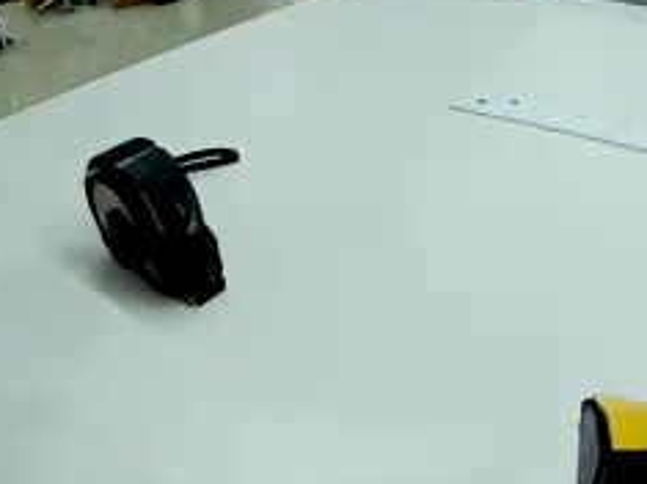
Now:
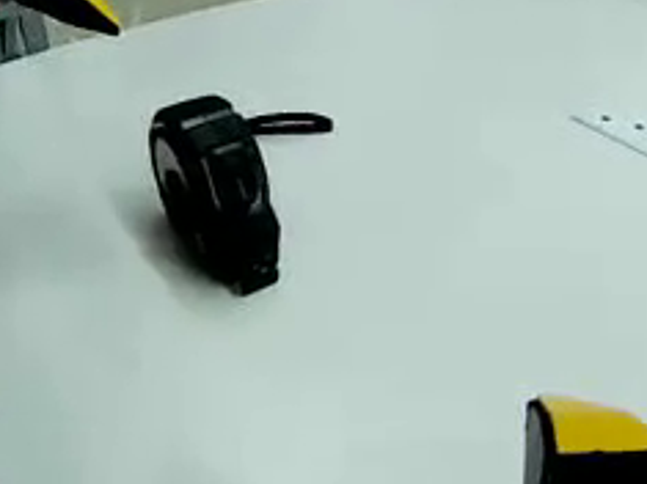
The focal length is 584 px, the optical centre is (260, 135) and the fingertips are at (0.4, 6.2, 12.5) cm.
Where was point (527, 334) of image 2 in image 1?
[473, 307]
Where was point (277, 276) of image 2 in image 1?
[224, 284]
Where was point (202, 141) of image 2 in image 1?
[138, 175]
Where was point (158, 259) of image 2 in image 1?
[112, 291]
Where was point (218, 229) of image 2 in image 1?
[165, 252]
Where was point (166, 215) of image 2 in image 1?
[110, 253]
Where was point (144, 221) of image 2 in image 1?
[90, 262]
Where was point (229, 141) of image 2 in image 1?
[161, 172]
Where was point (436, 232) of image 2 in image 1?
[357, 223]
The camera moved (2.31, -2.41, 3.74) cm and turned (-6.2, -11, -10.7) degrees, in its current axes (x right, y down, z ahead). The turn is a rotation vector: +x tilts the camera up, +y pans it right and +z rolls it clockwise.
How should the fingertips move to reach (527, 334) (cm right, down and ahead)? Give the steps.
In image 1: (473, 307)
Lens distortion: too large to triangulate
Depth ≈ 26.8 cm
Right of the camera ≈ 13.8 cm
Down from the camera ≈ 10.3 cm
Offset = (right, down, depth) - fingertips = (13.8, 10.3, 26.8) - (0.4, 6.2, 12.5) = (13.4, 4.1, 14.3) cm
Would the fingertips close on that exact spot? no
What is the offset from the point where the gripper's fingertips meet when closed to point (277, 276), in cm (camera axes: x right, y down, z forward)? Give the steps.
In image 1: (224, 284)
Lens distortion: small
Corrected for the turn = (224, 284) rotated by (6.2, 11, 10.7) degrees = (315, 220)
Parallax in y = 220 - 276 = -56 px
Pixels from centre = 220 - 135 = 85 px
Depth = (focal length × move down - pixels from centre × move ahead) / parallax = (584 × (-2.41) - 85 × 3.74) / (-56) = (-1407.44 - 317.9) / (-56) = -1725.34 / (-56) = 30.8 cm
Right of the camera = (x - centre x) × depth / focal length = (277 - 260) × 30.8 / 584 = 0.9 cm
Down from the camera = (y - centre y) × depth / focal length = (276 - 135) × 30.8 / 584 = 7.4 cm
Offset = (right, down, depth) - fingertips = (0.9, 7.4, 30.8) - (0.4, 6.2, 12.5) = (0.5, 1.2, 18.3) cm
Would the fingertips close on that exact spot? no
